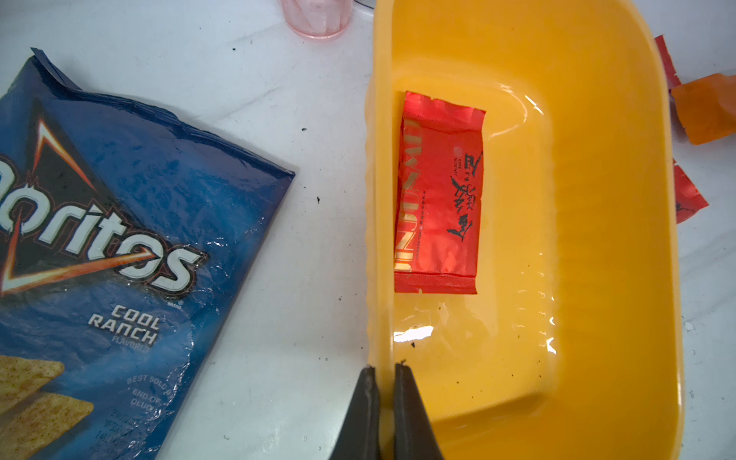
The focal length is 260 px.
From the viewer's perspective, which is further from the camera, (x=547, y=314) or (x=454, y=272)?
(x=547, y=314)

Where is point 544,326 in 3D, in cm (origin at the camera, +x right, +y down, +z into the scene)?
(12.4, 6.6, 18.5)

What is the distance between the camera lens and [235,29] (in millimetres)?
191

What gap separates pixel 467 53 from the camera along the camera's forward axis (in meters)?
0.170

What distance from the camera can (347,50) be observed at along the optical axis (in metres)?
0.201

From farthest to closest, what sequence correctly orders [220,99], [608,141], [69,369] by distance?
[220,99] → [608,141] → [69,369]

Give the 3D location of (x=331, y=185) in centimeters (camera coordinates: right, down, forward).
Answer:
(-2.9, -2.8, 18.3)

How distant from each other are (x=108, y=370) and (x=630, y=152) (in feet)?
1.024

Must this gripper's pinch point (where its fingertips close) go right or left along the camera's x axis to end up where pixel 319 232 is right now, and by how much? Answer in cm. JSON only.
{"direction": "left", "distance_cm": 3.6}

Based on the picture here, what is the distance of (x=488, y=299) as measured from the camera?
0.176m

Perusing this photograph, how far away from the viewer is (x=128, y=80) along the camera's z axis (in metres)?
0.173

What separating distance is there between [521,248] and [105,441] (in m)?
0.266

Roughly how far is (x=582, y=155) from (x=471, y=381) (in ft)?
0.525

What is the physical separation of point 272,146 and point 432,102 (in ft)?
0.365

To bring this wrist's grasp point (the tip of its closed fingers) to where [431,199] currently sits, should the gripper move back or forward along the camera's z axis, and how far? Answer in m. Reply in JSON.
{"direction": "forward", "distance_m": 0.057}

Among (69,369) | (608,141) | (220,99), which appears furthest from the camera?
(220,99)

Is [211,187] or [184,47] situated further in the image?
[184,47]

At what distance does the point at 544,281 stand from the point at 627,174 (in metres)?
0.079

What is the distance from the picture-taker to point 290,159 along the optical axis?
0.595 feet

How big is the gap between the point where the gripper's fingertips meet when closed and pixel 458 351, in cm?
9.5

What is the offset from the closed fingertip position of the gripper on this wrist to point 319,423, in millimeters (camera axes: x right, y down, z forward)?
(-33, 62, 63)

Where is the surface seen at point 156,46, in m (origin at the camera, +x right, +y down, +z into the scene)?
(-0.151, -0.119, 0.180)

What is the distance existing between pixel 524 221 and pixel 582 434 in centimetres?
12.9

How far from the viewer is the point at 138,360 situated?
0.139 meters

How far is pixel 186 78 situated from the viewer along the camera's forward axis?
7.05 inches

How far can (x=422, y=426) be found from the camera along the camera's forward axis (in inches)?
2.58
